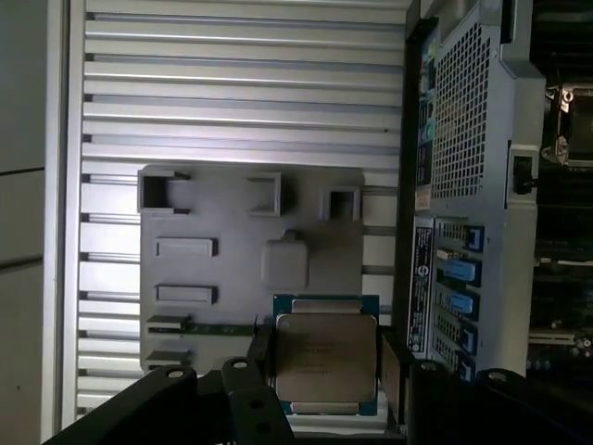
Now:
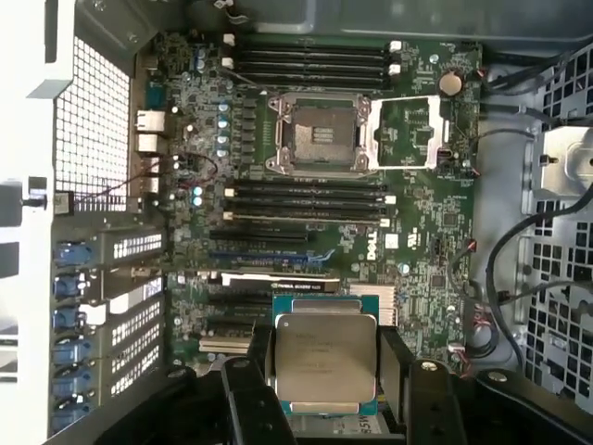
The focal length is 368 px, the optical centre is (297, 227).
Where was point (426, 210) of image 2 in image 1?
out of view
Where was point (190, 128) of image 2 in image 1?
hidden
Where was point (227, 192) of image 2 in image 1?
hidden
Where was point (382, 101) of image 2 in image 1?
out of view
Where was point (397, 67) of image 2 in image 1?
out of view
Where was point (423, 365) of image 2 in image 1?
on the gripper
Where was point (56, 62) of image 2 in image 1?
[511, 42]
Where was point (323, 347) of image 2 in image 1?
moved
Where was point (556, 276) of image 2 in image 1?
out of view
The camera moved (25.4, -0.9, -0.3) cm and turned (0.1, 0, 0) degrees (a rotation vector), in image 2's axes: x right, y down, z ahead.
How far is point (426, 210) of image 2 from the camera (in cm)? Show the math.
Same point in image 1: out of view, so can't triangulate
Depth by eye ≈ 34.1 cm
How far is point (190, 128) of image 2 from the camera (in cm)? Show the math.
Same point in image 1: hidden, so can't triangulate
Depth by eye ≈ 32.6 cm
